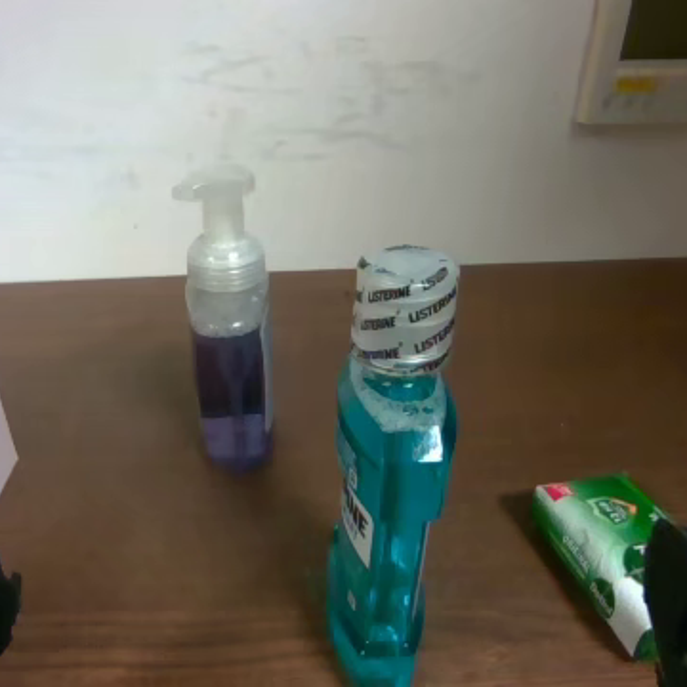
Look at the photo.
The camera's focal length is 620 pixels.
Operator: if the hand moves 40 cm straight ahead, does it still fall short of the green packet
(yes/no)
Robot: No.
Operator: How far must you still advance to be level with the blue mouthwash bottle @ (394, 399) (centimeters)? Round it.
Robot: 9
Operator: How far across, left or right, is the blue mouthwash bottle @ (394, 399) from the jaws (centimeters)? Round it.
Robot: right 3
